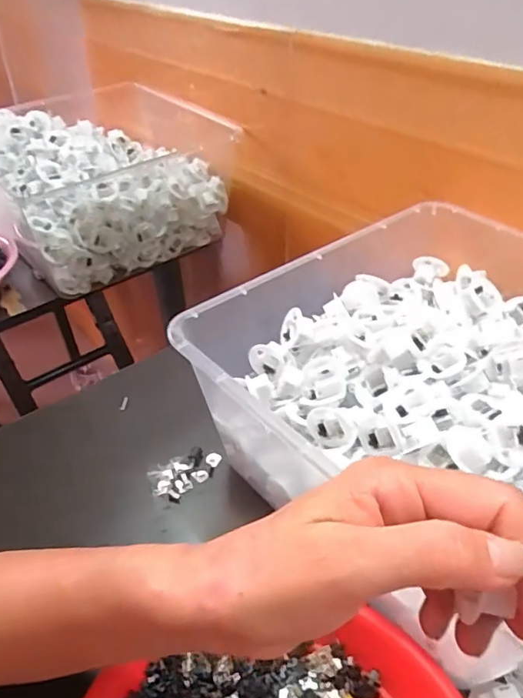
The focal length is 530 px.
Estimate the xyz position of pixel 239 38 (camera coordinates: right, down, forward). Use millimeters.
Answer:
(-25, -335, 616)

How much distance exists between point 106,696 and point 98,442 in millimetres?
240

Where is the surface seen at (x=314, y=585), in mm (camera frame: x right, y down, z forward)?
(17, 73, 159)

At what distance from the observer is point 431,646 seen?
1.006 ft

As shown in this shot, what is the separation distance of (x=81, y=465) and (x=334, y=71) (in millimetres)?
444

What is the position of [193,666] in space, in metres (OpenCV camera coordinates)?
(-0.042, 0.196, 0.310)

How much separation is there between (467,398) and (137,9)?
2.158 ft

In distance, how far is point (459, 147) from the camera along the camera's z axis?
0.485 m

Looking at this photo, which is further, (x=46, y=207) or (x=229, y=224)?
(x=229, y=224)

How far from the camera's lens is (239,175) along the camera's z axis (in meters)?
0.720

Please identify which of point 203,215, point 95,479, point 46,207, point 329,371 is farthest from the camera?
point 203,215

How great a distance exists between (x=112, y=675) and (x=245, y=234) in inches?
24.13

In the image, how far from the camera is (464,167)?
49.4 cm

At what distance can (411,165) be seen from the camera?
20.72 inches

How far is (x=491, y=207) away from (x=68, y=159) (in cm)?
45.9

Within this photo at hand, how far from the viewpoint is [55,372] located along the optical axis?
810 millimetres

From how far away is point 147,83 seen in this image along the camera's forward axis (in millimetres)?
821

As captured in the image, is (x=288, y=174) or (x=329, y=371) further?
(x=288, y=174)

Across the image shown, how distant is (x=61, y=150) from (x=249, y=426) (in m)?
0.434

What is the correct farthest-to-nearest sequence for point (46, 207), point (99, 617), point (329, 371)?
point (46, 207), point (329, 371), point (99, 617)

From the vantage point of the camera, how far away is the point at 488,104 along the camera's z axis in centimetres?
44.2

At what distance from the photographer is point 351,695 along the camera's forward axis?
305 mm

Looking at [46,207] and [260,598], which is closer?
[260,598]
